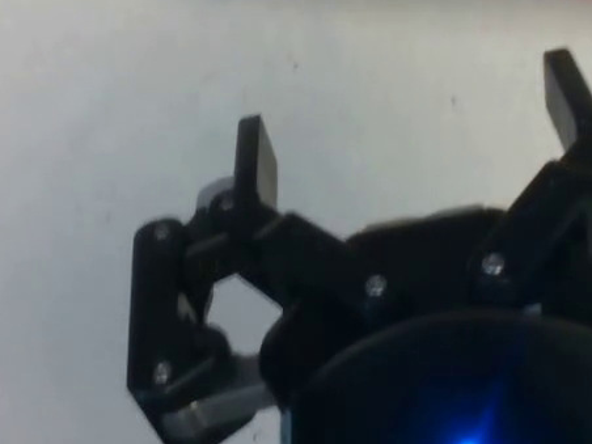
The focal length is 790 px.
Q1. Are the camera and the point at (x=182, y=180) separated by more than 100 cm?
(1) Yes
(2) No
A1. (2)

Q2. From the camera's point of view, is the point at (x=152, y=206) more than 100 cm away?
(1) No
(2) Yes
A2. (1)

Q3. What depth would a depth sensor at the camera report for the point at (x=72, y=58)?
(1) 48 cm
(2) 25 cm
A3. (1)

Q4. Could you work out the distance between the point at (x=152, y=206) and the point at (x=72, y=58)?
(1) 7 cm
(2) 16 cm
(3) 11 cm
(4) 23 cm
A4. (3)

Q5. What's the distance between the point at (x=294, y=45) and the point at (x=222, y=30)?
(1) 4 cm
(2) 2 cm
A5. (1)

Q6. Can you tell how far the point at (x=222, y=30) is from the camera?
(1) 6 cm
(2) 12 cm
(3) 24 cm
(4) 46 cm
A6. (4)

